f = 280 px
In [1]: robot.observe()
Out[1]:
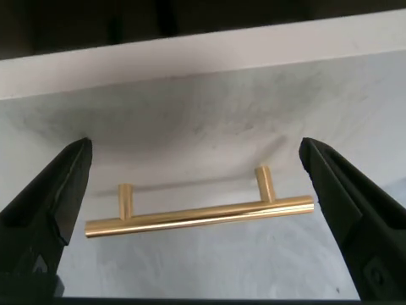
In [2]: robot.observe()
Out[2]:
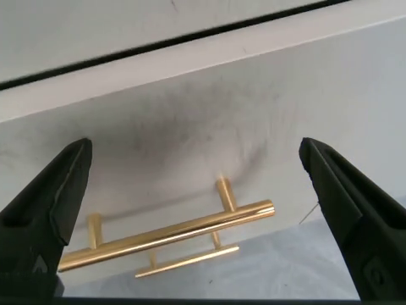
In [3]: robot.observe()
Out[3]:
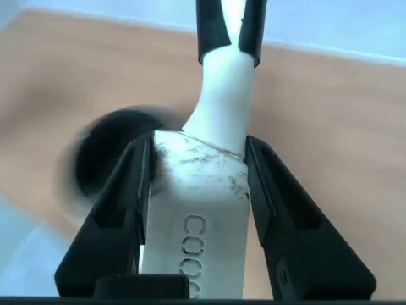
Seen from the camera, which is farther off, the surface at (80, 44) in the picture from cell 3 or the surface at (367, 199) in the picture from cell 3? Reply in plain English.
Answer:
Ranking the surface at (80, 44) in the picture from cell 3 and the surface at (367, 199) in the picture from cell 3 by depth, the farther comes out as the surface at (80, 44) in the picture from cell 3.
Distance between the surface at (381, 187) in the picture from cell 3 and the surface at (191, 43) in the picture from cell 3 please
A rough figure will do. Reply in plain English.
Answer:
The straight-line distance between the surface at (381, 187) in the picture from cell 3 and the surface at (191, 43) in the picture from cell 3 is 563 millimeters.
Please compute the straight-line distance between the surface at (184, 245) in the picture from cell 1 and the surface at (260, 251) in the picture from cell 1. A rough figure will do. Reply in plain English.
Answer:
A string stretched from the surface at (184, 245) in the picture from cell 1 to the surface at (260, 251) in the picture from cell 1 would measure 163 millimeters.
